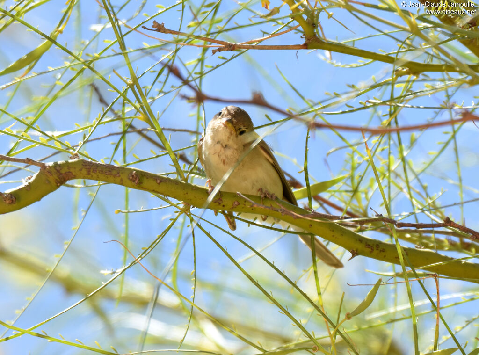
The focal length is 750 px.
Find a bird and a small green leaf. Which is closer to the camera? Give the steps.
Bird: at (248, 168), depth ≈ 51.4 cm
Small green leaf: at (317, 188), depth ≈ 41.8 cm
Compare the depths: 41.8 < 51.4
Closer: small green leaf
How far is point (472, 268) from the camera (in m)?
0.387
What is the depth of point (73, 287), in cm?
53.5
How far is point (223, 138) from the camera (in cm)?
50.6
